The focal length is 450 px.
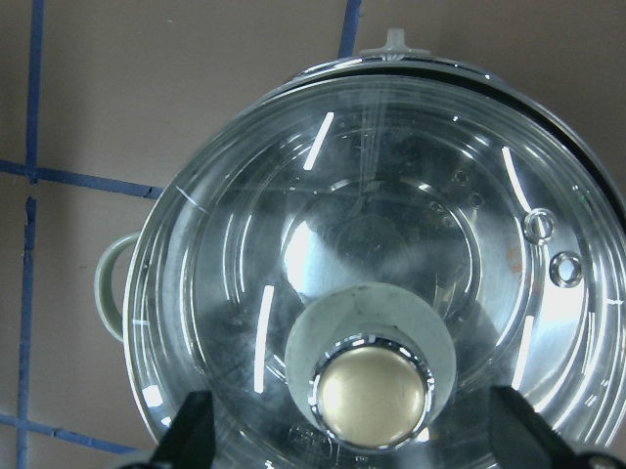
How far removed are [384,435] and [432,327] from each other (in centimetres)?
4.7

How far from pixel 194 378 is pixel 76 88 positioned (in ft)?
0.851

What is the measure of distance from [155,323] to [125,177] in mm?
181

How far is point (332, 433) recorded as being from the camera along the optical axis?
0.164 meters

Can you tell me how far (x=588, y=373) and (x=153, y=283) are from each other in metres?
0.217

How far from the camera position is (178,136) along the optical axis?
0.356m

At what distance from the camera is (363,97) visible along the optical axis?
0.209 metres

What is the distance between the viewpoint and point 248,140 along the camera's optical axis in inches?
8.55

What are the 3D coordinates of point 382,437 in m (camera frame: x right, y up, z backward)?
(0.024, -0.071, -0.160)

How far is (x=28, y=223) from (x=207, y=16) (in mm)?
230

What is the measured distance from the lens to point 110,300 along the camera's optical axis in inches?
10.03

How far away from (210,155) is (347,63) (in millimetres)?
77

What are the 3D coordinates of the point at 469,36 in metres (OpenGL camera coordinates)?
(0.108, 0.138, -0.317)

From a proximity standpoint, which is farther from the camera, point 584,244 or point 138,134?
point 138,134

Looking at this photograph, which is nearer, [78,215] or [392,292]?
[392,292]

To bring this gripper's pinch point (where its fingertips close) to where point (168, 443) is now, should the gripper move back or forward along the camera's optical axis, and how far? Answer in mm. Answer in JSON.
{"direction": "back", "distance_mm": 46}

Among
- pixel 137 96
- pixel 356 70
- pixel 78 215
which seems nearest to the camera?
pixel 356 70

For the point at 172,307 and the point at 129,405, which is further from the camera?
the point at 129,405

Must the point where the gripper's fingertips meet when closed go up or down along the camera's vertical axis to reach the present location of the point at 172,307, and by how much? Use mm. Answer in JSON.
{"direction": "up", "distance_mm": 20}

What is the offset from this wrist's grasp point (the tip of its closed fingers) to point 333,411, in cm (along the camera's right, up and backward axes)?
(-0.5, -0.5, -0.1)

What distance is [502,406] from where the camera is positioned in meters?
0.133

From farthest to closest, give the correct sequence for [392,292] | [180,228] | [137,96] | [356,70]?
[137,96], [180,228], [356,70], [392,292]

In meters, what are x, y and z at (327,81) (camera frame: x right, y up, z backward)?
(0.005, 0.069, -0.204)

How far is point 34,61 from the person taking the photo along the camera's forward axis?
0.361 meters

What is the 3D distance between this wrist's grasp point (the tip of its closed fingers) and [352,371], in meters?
0.010

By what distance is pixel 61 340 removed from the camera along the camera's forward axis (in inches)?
15.85

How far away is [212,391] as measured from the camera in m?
0.243
